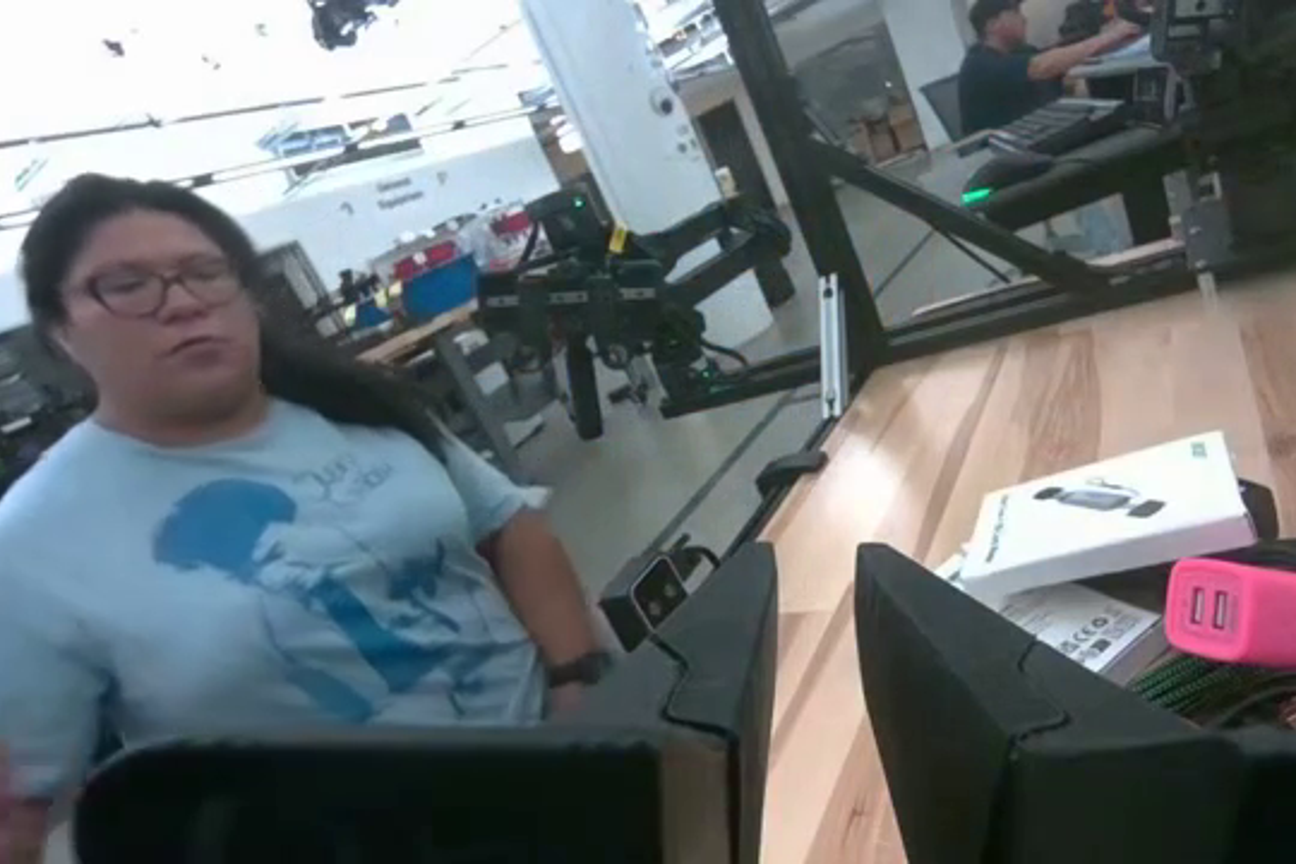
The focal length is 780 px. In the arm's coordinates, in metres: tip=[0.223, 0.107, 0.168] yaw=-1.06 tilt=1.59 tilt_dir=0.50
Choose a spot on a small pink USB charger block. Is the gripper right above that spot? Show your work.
Small pink USB charger block: at (1249, 613)
Spot straight below the gripper: below the picture
Error right in the picture ≈ 0.117 m
Error up in the picture ≈ 0.127 m
Picture right, in the arm's axes = (cos(yaw), sin(yaw)) = (cos(-1.06), sin(-1.06)) = (0.489, -0.872)
Picture up, in the arm's axes = (-sin(yaw), cos(yaw)) = (0.872, 0.489)
Move = error right · picture right + error up · picture up = 0.117 · (0.489, -0.872) + 0.127 · (0.872, 0.489) = (0.168, -0.040) m
New position = tip + move = (0.223, 0.107) + (0.168, -0.040) = (0.391, 0.067) m
Distance to move = √(0.168² + (-0.040)²) = 0.173 m
Lined up (within 0.02 m)? 0.173 ≥ 0.02, so no
